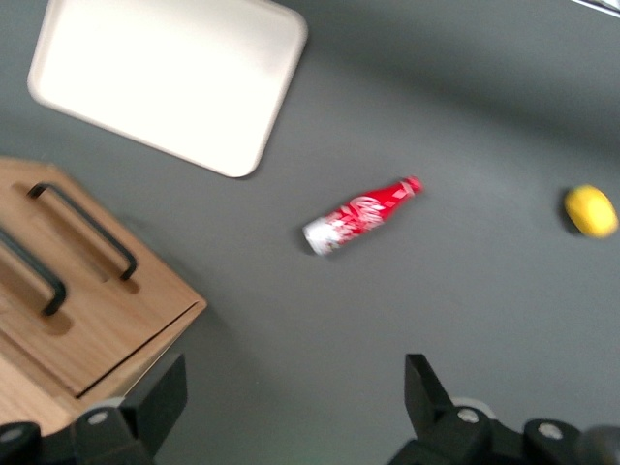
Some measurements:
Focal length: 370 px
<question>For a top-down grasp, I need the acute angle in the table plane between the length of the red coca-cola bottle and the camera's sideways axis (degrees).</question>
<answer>30</answer>
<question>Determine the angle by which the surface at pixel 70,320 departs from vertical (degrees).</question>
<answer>1</answer>
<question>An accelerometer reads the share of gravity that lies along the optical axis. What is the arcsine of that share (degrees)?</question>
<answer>84</answer>
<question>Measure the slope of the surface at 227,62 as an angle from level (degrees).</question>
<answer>0</answer>
